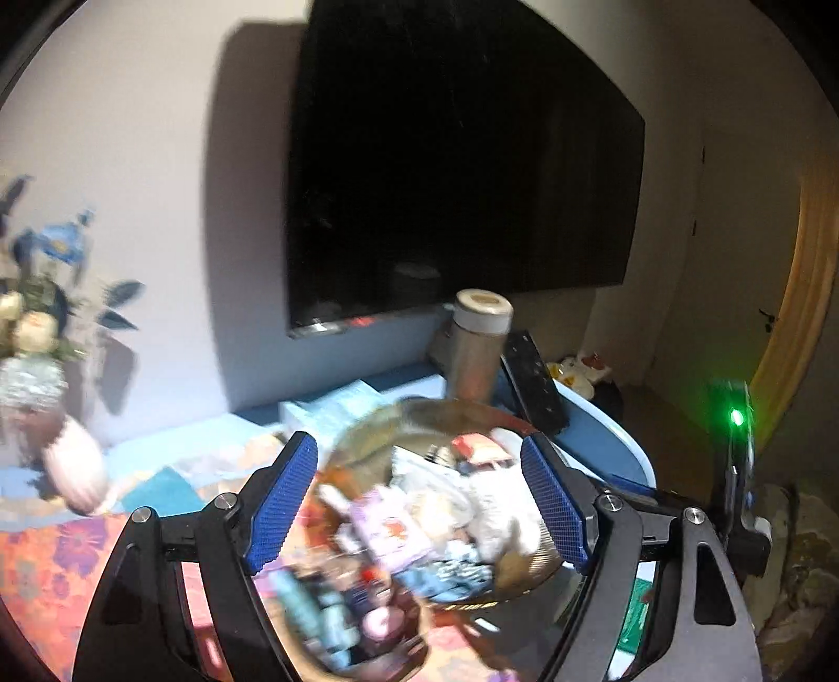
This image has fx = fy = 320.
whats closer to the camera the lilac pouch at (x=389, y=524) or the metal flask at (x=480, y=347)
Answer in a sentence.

For the lilac pouch at (x=389, y=524) versus the metal flask at (x=480, y=347), closer to the camera is the lilac pouch.

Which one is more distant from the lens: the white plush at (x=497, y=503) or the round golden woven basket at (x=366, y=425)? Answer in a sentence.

Of the white plush at (x=497, y=503) and the round golden woven basket at (x=366, y=425), the camera is farther from the round golden woven basket.

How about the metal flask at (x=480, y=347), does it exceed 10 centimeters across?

No.

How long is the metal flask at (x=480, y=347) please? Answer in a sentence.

Tip to tip, the metal flask at (x=480, y=347) measures about 14.5 centimeters.

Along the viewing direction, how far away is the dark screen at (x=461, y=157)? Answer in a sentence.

Looking through the camera, the dark screen at (x=461, y=157) is about 35.8 centimeters away.

